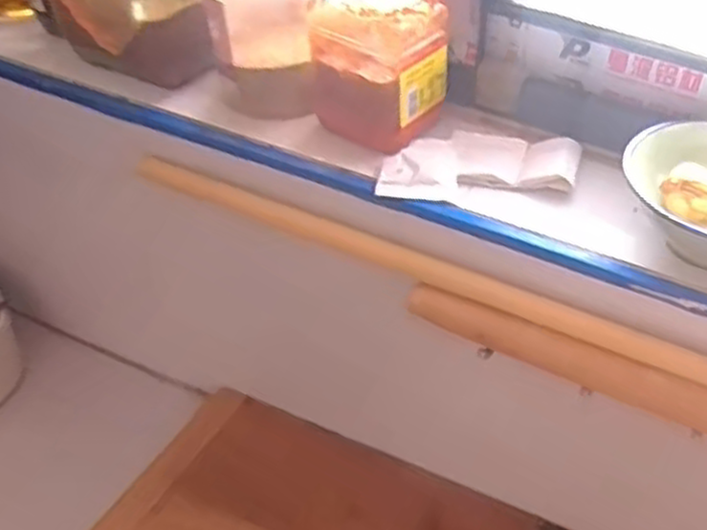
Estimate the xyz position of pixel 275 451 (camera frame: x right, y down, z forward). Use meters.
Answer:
(-0.067, 0.174, 0.737)

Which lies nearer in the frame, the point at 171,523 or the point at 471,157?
the point at 471,157

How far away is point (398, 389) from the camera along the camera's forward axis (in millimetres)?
1069

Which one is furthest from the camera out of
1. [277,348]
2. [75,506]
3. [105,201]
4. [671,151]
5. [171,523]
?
[277,348]

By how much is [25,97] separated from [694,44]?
0.65 metres

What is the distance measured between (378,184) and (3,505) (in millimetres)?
560

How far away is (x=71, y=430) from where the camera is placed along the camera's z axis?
0.87 meters

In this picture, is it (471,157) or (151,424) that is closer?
(471,157)

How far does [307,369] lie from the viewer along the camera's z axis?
1.09 metres

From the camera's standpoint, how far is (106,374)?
0.88 meters

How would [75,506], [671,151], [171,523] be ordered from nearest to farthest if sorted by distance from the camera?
1. [671,151]
2. [171,523]
3. [75,506]

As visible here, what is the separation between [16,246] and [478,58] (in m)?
0.62

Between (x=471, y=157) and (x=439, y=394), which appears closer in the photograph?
(x=471, y=157)

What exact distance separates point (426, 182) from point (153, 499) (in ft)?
1.28

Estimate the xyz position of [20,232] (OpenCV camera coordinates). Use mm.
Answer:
(-362, -34, 962)

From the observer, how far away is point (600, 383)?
0.50 meters

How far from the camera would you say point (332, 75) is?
548mm

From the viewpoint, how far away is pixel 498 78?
0.58 meters

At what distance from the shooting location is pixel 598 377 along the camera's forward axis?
1.651 feet

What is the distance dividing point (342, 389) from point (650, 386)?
627 millimetres

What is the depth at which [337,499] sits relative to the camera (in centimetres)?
69.5

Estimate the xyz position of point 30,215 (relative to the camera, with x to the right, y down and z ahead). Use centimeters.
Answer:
(-34.9, -5.3, 95.4)

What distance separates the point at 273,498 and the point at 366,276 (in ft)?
1.34
